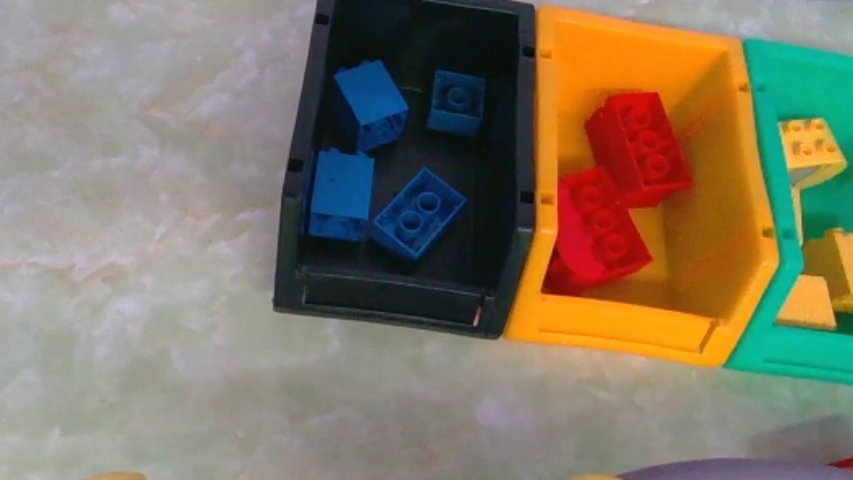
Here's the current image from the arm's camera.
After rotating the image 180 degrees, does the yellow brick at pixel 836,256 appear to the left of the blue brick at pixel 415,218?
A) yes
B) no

A

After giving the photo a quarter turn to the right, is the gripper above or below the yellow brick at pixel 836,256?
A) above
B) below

A

